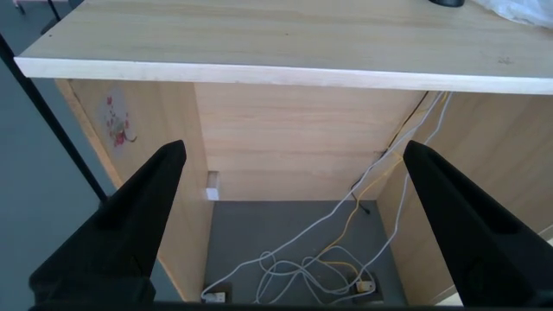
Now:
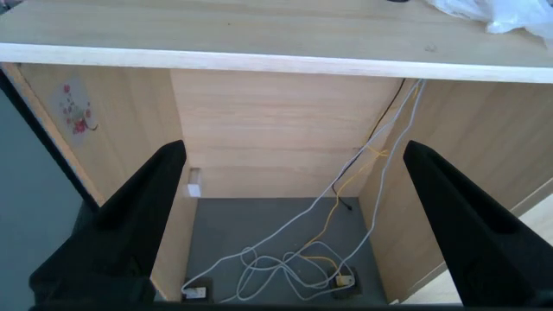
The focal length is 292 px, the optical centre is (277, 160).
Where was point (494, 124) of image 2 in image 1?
[536, 132]
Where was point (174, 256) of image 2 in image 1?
[196, 261]
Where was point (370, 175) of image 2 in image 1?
[390, 179]
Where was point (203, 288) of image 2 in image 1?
[222, 294]
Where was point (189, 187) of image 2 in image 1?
[208, 190]
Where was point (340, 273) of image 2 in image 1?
[360, 279]
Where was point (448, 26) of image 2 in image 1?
[512, 34]
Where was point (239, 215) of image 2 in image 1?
[257, 219]
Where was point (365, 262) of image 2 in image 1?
[385, 267]
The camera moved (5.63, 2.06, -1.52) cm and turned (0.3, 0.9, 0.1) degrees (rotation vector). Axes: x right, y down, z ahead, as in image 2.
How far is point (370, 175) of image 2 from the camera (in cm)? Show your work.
Same point in image 1: (390, 179)
Lens distortion: small
Without the rotation = (390, 179) rotated by (-0.3, -0.9, -0.1) degrees = (385, 180)
Disparity in x = 385 - 370 = 15 px
Pixels from centre = 385 - 277 = 108 px
Depth = (focal length * move right - pixels from centre * move ahead) / disparity = (292 * 5.63 - 108 * (-1.52)) / 15 = (1643.96 - (-164.16)) / 15 = 1808.12 / 15 = 120.5 cm
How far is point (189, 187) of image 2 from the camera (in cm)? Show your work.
Same point in image 1: (208, 190)
Lens distortion: small
Without the rotation = (208, 190) rotated by (-0.3, -0.9, -0.1) degrees = (203, 192)
Disparity in x = 203 - 189 = 14 px
Pixels from centre = 203 - 277 = -74 px
Depth = (focal length * move right - pixels from centre * move ahead) / disparity = (292 * 5.63 - (-74) * (-1.52)) / 14 = (1643.96 - 112.48) / 14 = 1531.48 / 14 = 109.4 cm
